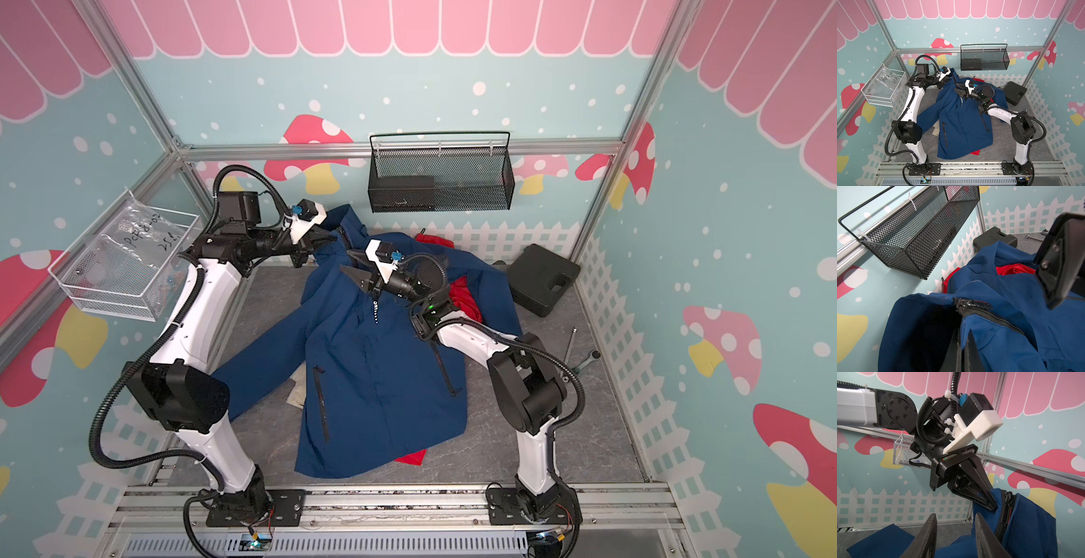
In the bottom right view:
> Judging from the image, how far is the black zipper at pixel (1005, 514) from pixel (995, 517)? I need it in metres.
0.019 m.
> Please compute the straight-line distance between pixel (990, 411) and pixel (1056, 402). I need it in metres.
0.444 m.
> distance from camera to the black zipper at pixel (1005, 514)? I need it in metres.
0.138 m.
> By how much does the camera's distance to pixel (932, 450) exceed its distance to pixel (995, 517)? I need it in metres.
0.042 m.
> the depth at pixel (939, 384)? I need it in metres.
0.522 m.
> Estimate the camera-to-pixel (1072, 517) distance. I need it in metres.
0.330 m.
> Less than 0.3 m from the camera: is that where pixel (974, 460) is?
Yes.
